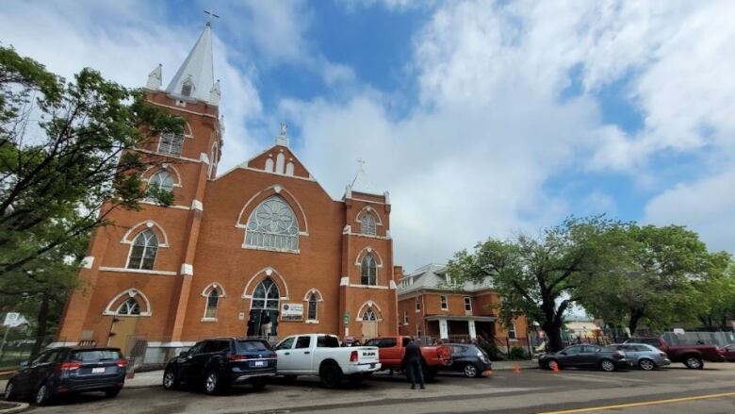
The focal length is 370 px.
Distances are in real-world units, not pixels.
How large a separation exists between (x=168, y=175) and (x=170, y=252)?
530 cm

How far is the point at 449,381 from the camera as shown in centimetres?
1421

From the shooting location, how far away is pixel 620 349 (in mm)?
20281

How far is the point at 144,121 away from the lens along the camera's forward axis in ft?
43.1

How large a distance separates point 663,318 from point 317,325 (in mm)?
28825

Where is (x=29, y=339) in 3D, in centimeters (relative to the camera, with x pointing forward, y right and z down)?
(2389, -2181, 852)

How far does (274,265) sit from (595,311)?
87.7ft

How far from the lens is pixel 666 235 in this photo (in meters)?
32.9

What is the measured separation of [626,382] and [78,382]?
18017 millimetres

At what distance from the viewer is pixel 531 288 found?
25.9 meters

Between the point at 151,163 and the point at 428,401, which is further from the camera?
the point at 151,163

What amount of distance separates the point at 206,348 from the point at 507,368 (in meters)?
15.9

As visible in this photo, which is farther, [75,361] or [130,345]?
[130,345]

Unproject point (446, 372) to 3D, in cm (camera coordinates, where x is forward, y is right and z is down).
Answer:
(1736, 369, 778)

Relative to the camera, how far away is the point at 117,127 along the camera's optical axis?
11.7 m

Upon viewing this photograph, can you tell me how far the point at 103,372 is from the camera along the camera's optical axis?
35.0 ft

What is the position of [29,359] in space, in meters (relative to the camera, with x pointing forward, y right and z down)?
(11.91, -10.88, 4.92)

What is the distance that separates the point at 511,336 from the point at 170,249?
3096 cm

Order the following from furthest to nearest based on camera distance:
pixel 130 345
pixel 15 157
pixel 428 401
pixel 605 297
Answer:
pixel 605 297 → pixel 130 345 → pixel 15 157 → pixel 428 401

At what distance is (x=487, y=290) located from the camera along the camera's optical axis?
1425 inches

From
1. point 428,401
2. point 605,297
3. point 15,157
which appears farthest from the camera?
point 605,297

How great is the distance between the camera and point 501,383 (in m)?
13.6

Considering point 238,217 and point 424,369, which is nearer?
point 424,369
